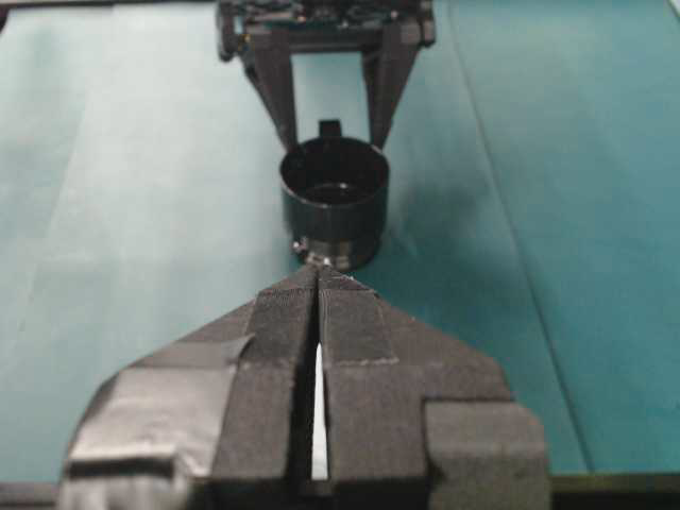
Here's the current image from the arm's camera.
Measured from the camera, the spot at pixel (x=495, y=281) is 473 millimetres away.
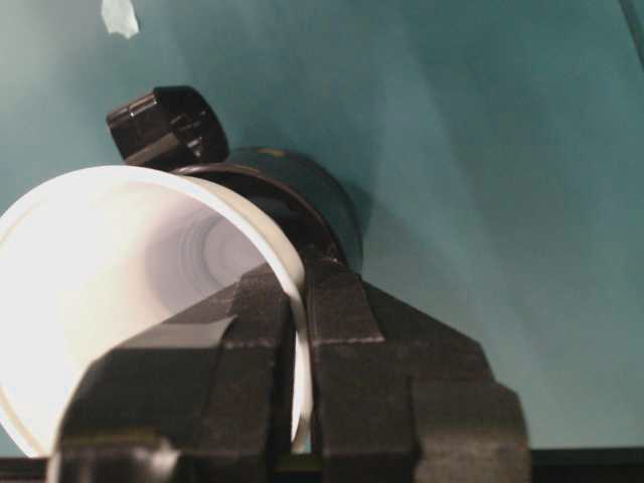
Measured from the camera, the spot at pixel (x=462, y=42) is 228 millimetres away.
